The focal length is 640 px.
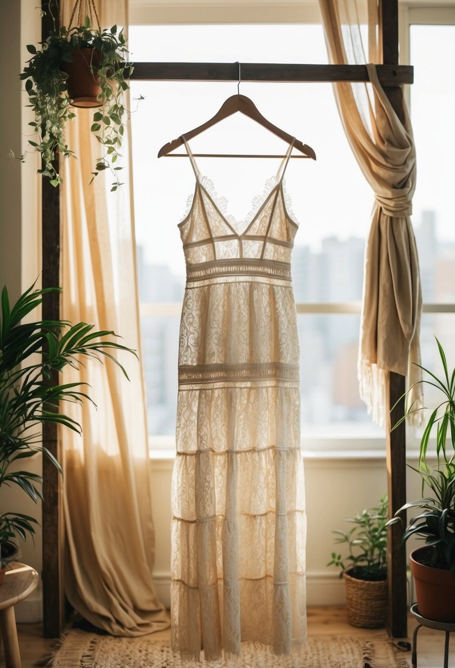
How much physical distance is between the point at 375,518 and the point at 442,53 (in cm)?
209

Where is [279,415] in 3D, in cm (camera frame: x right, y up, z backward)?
(17, -27, -210)

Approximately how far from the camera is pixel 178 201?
2.93 meters

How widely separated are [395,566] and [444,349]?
1.05 meters

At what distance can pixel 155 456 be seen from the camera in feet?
9.32

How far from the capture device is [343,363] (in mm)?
2994

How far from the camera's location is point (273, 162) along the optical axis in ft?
9.52

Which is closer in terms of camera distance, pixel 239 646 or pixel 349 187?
pixel 239 646

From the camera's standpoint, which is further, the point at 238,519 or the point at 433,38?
the point at 433,38

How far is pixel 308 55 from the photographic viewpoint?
289 centimetres

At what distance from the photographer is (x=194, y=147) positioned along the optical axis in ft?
9.40

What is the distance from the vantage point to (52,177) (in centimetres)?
223

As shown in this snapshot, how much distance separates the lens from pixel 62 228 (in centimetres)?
256

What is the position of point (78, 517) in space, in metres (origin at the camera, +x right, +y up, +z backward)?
(-0.62, -0.76, -2.64)

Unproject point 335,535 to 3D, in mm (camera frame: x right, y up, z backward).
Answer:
(483, -899, -2844)

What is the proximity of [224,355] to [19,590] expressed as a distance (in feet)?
3.23

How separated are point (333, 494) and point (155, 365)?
995mm

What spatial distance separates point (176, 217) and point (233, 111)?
837 millimetres

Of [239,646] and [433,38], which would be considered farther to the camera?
[433,38]

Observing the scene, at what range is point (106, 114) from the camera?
244 centimetres

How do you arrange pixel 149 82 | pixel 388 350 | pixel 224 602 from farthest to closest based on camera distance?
pixel 149 82 → pixel 388 350 → pixel 224 602

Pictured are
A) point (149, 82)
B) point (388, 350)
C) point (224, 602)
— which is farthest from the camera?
point (149, 82)

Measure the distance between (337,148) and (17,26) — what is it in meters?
1.45
